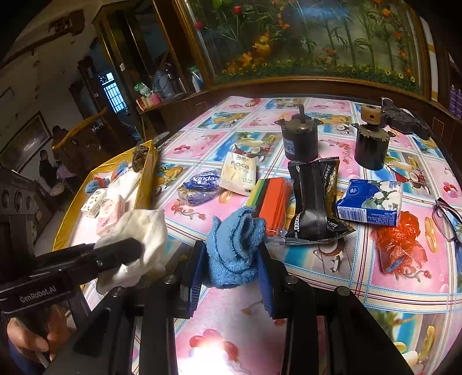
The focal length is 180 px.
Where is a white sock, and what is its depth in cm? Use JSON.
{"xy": [141, 231], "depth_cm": 13.8}
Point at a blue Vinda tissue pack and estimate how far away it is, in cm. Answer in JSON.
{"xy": [201, 185], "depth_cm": 25.3}
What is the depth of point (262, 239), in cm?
11.7
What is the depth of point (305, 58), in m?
0.877
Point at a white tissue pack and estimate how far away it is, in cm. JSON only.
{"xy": [238, 173], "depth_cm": 24.4}
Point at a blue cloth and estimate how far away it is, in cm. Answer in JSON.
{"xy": [234, 245], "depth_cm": 10.5}
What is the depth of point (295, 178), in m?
0.209
